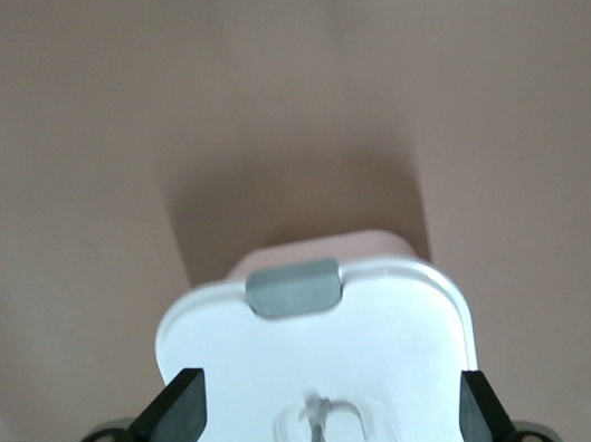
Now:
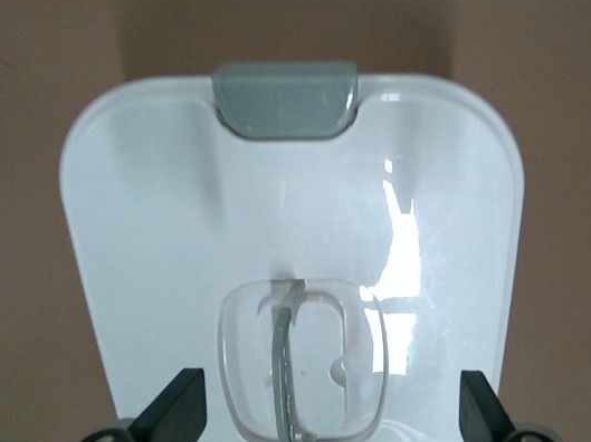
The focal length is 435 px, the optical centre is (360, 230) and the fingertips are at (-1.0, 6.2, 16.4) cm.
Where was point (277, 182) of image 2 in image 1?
[296, 341]
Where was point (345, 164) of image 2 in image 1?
[340, 323]
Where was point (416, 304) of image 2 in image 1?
[409, 403]
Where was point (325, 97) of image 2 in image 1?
[318, 285]
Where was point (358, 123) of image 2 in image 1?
[344, 297]
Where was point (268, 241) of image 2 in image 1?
[298, 377]
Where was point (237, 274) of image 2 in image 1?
[281, 400]
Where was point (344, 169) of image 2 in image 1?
[340, 326]
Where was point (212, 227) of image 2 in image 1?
[258, 376]
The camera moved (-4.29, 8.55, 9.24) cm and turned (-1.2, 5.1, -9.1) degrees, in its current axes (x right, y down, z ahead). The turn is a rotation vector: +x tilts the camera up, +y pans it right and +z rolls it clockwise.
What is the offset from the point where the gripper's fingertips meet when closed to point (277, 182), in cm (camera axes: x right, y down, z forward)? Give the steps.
Match in image 1: (296, 341)
Lens distortion: small
Without the rotation = (296, 341) rotated by (1.2, -5.1, 9.1) degrees = (240, 319)
Parallax in y = 319 - 182 = 137 px
Pixels from centre = 319 - 230 = 89 px
Depth = (focal length * move down - pixels from centre * move ahead) / parallax = (435 * 8.55 - 89 * 9.24) / 137 = (3719.25 - 822.36) / 137 = 2896.89 / 137 = 21.1 cm
Right of the camera = (x - centre x) * depth / focal length = (277 - 360) * 21.1 / 435 = -4.0 cm
Down from the camera = (y - centre y) * depth / focal length = (182 - 230) * 21.1 / 435 = -2.3 cm
Offset = (right, down, depth) - fingertips = (-4.0, -2.3, 21.1) - (-1.0, 6.2, 16.4) = (-3.0, -8.5, 4.7) cm
Would closing now pinch that exact spot? no
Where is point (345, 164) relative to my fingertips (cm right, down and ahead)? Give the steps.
Match in image 1: (340, 323)
Lens distortion: small
Without the rotation = (340, 323) rotated by (1.2, -5.1, 9.1) degrees = (287, 307)
Parallax in y = 307 - 164 = 143 px
Pixels from centre = 307 - 230 = 77 px
Depth = (focal length * move down - pixels from centre * move ahead) / parallax = (435 * 8.55 - 77 * 9.24) / 143 = (3719.25 - 711.48) / 143 = 3007.77 / 143 = 21.0 cm
Right of the camera = (x - centre x) * depth / focal length = (345 - 360) * 21.0 / 435 = -0.7 cm
Down from the camera = (y - centre y) * depth / focal length = (164 - 230) * 21.0 / 435 = -3.2 cm
Offset = (right, down, depth) - fingertips = (-0.7, -3.2, 21.0) - (-1.0, 6.2, 16.4) = (0.3, -9.4, 4.6) cm
Would closing now pinch that exact spot? no
